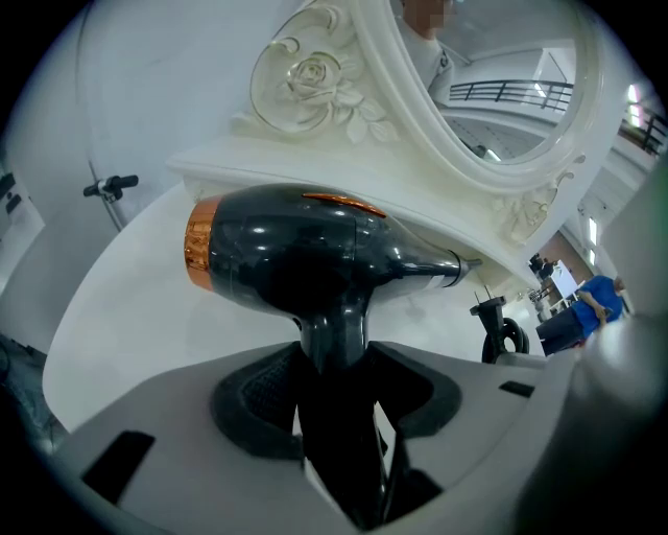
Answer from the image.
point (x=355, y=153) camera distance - 0.200 m
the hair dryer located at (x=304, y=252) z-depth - 0.067 m
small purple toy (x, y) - Small purple toy not found
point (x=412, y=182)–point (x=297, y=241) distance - 0.247 m
